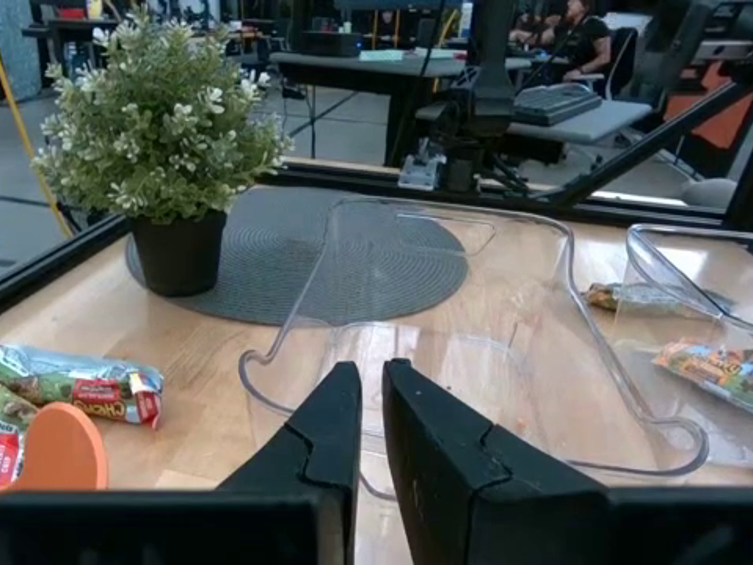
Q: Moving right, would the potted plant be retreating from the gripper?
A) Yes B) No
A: B
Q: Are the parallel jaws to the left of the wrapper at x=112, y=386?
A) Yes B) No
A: B
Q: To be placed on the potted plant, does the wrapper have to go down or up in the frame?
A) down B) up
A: B
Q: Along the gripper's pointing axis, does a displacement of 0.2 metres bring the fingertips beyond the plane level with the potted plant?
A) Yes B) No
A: B
